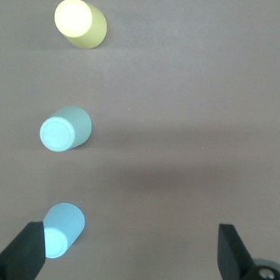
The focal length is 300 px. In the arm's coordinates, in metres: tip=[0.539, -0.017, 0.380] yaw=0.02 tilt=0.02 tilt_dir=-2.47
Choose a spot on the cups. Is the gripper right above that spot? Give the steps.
Cups: pixel (65, 131)
Spot straight below the gripper: (149, 129)
Error right in the picture ~ -0.128 m
Error up in the picture ~ 0.013 m
Picture right, in the arm's axes = (cos(yaw), sin(yaw)) = (cos(0.02), sin(0.02)) = (1.000, 0.020)
Picture up, in the arm's axes = (-sin(yaw), cos(yaw)) = (-0.020, 1.000)
Move = error right * picture right + error up * picture up = -0.128 * (1.000, 0.020) + 0.013 * (-0.020, 1.000) = (-0.128, 0.010) m
New position = tip + move = (0.539, -0.017) + (-0.128, 0.010) = (0.411, -0.007) m
Distance to move = sqrt((-0.128)**2 + 0.010**2) = 0.128 m
Lined up (within 0.02 m)? 0.128 >= 0.02, so no
